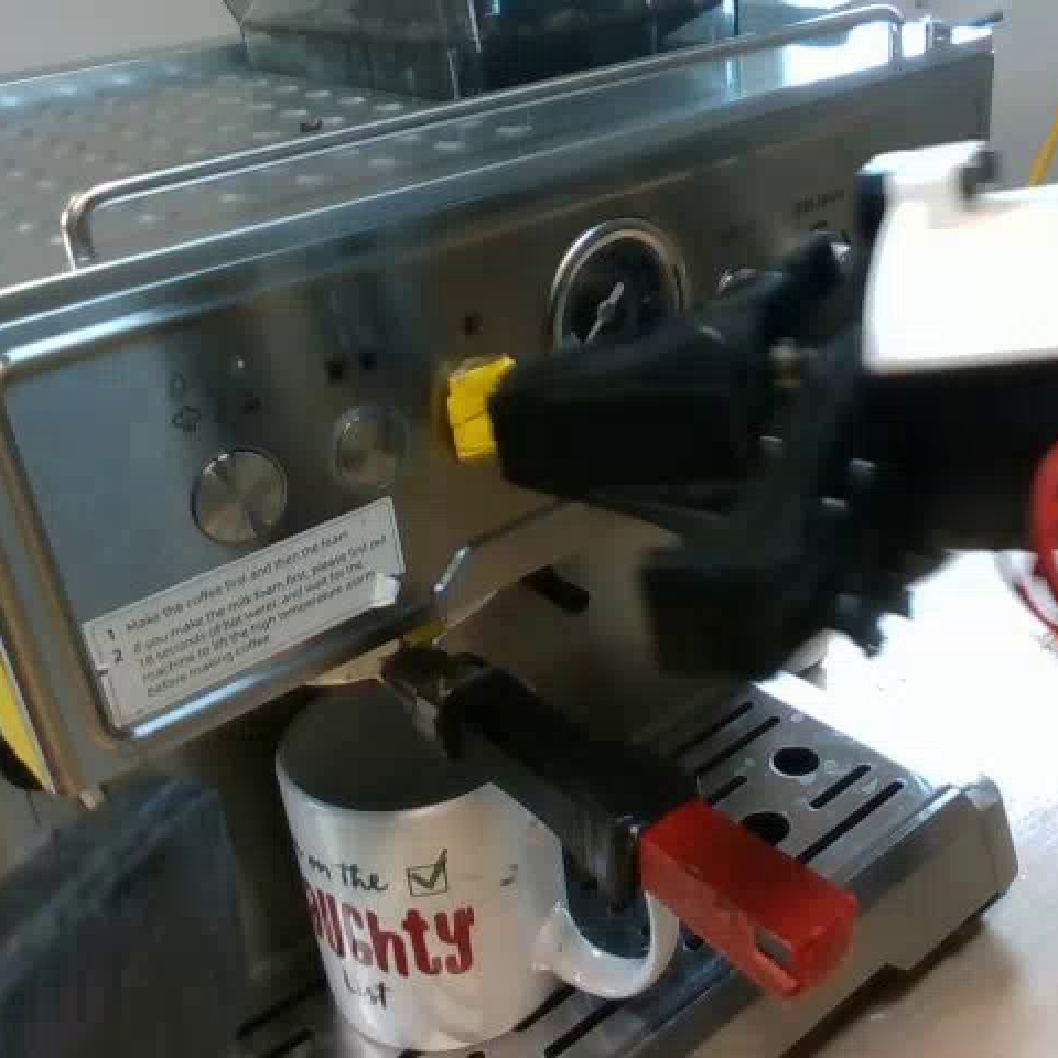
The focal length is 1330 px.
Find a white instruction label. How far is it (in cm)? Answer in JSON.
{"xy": [250, 618], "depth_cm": 27.9}
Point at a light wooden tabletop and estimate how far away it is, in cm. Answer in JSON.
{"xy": [1021, 684], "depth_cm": 66.3}
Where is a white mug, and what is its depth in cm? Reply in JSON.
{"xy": [415, 904], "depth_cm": 38.8}
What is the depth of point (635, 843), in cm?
29.0
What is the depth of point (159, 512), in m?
0.26
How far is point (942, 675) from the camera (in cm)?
67.4
